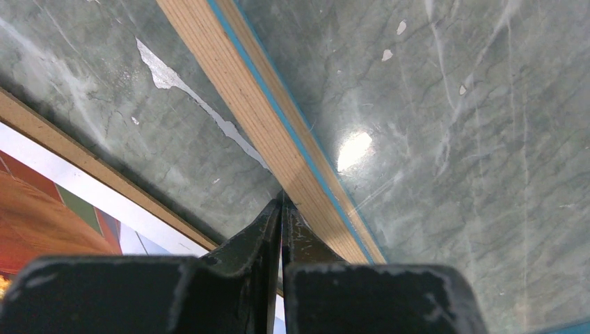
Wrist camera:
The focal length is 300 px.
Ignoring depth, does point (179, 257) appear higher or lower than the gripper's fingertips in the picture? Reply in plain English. In the picture, point (179, 257) appears lower than the gripper's fingertips.
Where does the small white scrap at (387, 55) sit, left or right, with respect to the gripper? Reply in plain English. Right for the small white scrap at (387, 55).
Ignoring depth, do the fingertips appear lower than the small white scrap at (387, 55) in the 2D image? Yes.
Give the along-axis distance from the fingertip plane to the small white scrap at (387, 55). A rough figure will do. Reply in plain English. 29 millimetres or so.
